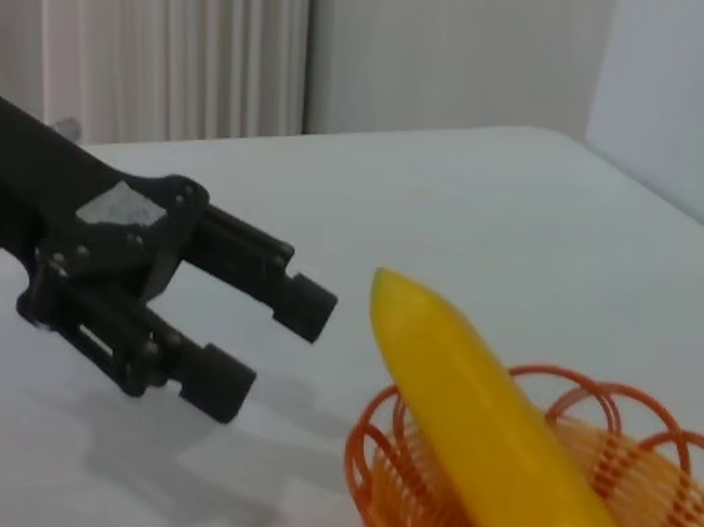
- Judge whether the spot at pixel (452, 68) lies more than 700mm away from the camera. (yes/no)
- Yes
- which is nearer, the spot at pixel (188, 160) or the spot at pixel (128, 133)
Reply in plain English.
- The spot at pixel (188, 160) is closest.
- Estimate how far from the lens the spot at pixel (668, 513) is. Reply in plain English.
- Its depth is about 368mm.
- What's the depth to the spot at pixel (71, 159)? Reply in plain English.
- It's roughly 388mm from the lens.
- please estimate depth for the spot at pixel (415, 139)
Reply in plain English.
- 725mm, roughly.
